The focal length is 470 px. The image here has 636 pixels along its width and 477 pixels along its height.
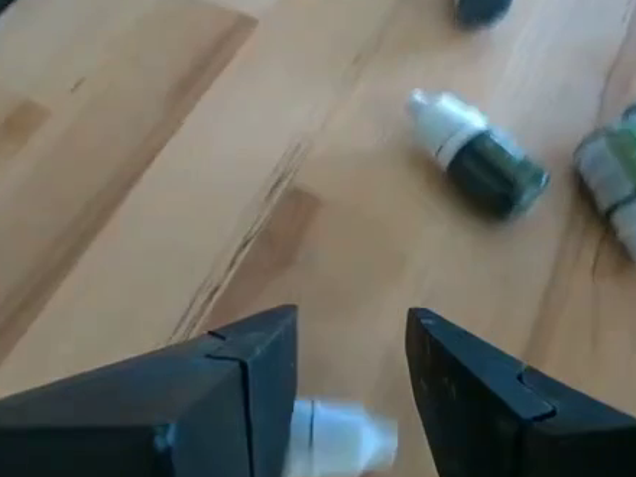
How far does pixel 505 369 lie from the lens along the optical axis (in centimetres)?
7.3

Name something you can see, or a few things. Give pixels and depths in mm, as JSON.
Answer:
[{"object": "white cap", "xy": [444, 125], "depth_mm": 139}]

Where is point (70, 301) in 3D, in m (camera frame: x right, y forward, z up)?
(-0.072, 0.133, -0.018)

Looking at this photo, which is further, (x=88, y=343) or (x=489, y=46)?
(x=489, y=46)

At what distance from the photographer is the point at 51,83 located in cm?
16.7

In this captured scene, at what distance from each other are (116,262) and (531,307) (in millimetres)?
120

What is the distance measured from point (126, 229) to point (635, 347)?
0.149 meters

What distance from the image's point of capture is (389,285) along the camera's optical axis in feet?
0.438

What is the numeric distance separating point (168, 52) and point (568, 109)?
142 millimetres

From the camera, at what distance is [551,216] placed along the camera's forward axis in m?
0.141

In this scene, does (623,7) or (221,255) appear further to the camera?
(623,7)

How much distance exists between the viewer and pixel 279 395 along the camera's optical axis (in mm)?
79

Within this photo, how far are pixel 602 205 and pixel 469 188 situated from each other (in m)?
0.039

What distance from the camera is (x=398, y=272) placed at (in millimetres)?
135

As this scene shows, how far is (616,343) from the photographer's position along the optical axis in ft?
0.412

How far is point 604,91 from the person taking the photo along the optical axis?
0.159 m

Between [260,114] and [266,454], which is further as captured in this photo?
[260,114]

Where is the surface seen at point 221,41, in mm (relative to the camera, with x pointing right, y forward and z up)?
(-35, 172, 73)
